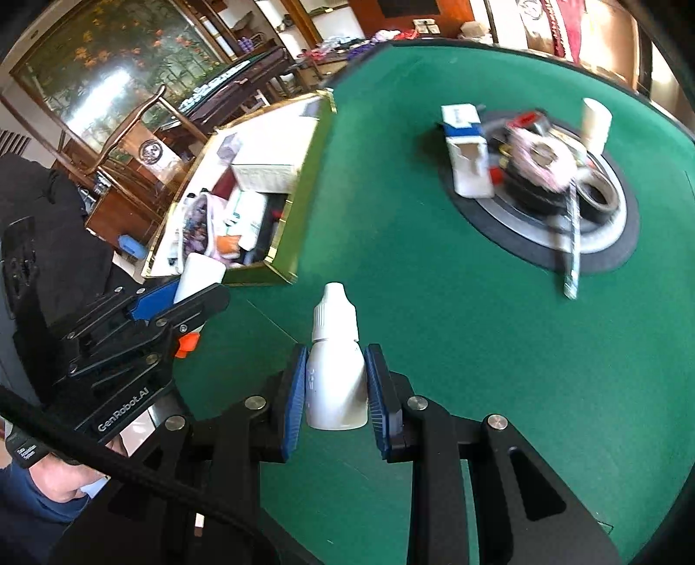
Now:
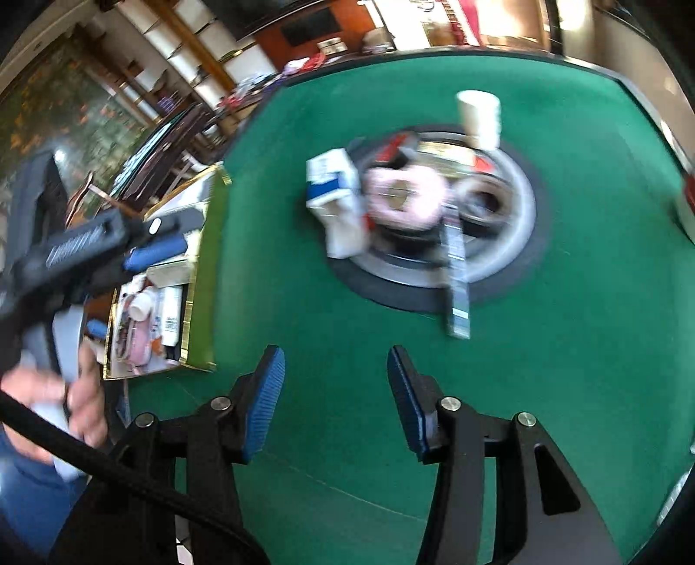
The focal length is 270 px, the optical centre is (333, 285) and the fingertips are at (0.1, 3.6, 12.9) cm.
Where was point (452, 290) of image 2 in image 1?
[571, 255]
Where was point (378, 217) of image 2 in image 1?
[523, 167]
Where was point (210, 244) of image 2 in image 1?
[313, 158]
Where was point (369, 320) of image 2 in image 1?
[488, 260]
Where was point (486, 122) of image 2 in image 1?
[599, 129]
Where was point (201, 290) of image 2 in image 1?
[300, 197]
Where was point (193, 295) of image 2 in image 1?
[293, 200]
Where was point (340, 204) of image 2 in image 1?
[479, 148]
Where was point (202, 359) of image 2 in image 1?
[286, 265]
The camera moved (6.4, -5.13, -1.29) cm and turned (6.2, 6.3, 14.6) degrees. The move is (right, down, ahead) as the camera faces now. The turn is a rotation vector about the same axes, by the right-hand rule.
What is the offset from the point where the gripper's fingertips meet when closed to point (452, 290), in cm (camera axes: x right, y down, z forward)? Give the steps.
Match in image 1: (571, 255)
Lens distortion: too large to triangulate
Depth ≈ 18.2 cm
Right of the camera ≈ 8.6 cm
Down from the camera ≈ 0.4 cm
Offset = (right, down, depth) - fingertips = (8.6, 0.4, 18.2) - (0.1, 3.6, 12.9) = (8.5, -3.2, 5.3) cm
Between the fingers? no
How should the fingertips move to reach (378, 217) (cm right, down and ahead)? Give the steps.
Match in image 1: (523, 167)
Lens distortion: too large to triangulate
Depth ≈ 18.6 cm
Right of the camera ≈ 3.2 cm
Down from the camera ≈ -4.8 cm
Offset = (right, down, depth) - fingertips = (3.2, -4.8, 18.6) - (0.1, 3.6, 12.9) = (3.1, -8.4, 5.7) cm
Between the fingers? no
